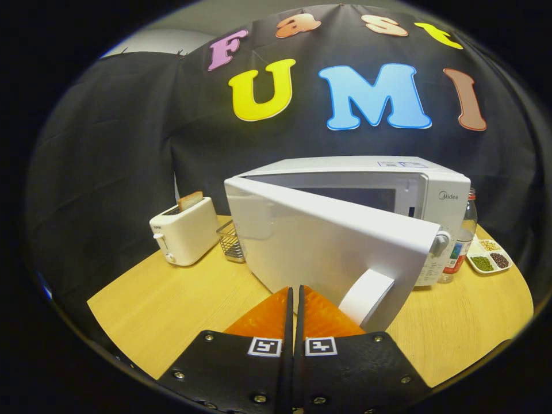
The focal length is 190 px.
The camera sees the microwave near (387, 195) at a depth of 24.7 cm.
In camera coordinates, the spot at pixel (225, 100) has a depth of 70.1 cm.
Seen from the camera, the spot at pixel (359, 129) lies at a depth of 52.1 cm.
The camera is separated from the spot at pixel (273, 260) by 24.8 cm.
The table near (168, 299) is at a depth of 35.1 cm.
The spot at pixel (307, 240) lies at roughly 16.3 cm from the camera.
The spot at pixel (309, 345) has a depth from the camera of 6.0 cm.
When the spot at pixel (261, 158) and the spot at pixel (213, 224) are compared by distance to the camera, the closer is the spot at pixel (213, 224).
